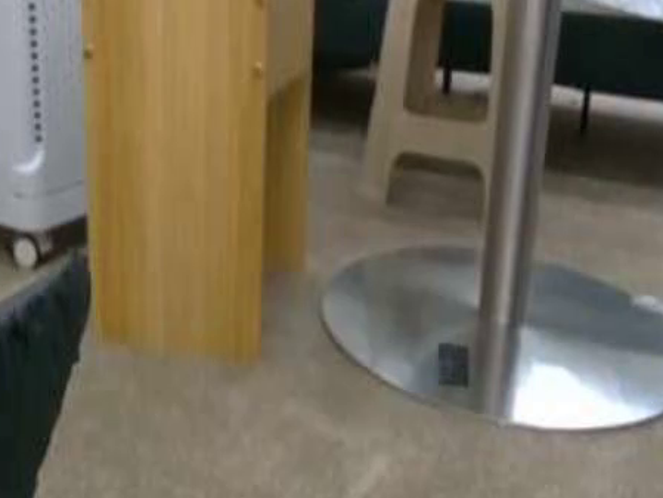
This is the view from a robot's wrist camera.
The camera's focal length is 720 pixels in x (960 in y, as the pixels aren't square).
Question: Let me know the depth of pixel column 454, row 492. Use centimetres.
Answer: 78.7 centimetres.

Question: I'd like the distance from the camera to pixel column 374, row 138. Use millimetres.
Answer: 1693 millimetres.

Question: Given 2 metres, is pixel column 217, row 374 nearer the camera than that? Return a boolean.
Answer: True

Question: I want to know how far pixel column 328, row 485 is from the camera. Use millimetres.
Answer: 770 millimetres.

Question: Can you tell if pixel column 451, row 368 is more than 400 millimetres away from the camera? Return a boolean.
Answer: True

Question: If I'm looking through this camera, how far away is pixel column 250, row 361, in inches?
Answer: 38.5 inches.

